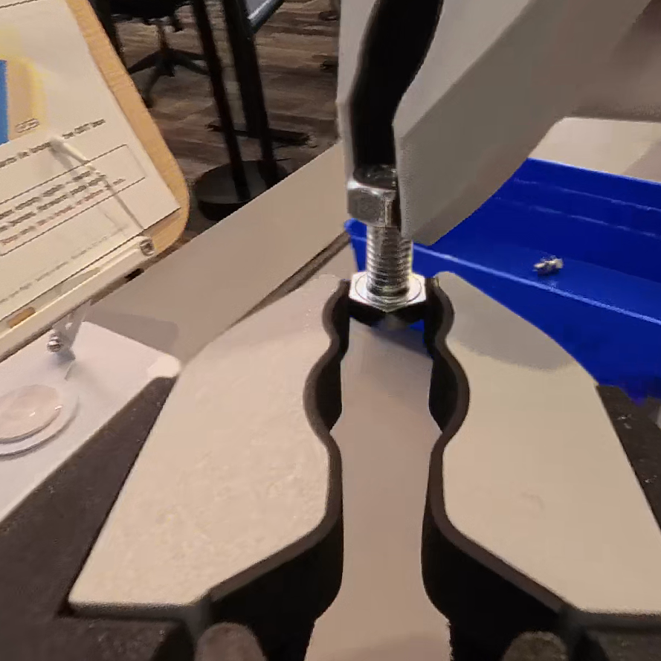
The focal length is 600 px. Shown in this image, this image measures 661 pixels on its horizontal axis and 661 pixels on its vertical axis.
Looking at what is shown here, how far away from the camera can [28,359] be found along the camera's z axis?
0.590m

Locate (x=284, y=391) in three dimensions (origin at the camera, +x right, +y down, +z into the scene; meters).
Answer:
(-0.006, 0.009, 0.094)

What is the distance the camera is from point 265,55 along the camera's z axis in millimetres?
4030

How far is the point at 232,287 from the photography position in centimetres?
66.1

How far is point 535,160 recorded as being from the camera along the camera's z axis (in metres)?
0.601

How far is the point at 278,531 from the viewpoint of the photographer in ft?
0.237

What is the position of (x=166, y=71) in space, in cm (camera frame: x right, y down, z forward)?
(-97.9, -161.2, 378.9)

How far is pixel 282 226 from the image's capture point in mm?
755

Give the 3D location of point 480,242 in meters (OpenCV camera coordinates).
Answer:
(0.179, -0.105, 0.678)

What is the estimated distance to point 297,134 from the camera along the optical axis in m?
2.735

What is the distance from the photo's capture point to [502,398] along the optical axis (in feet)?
0.295

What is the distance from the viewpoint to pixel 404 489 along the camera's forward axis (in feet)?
1.428
